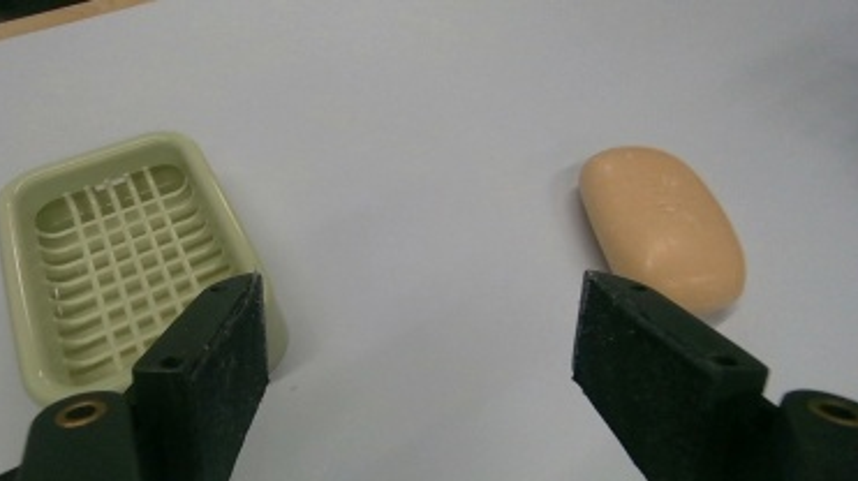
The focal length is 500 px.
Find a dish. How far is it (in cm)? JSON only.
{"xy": [128, 262], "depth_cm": 20.2}
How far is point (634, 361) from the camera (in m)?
0.08
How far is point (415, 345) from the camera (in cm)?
19.9
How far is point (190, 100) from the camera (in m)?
0.29
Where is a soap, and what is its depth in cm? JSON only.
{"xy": [664, 230], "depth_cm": 20.4}
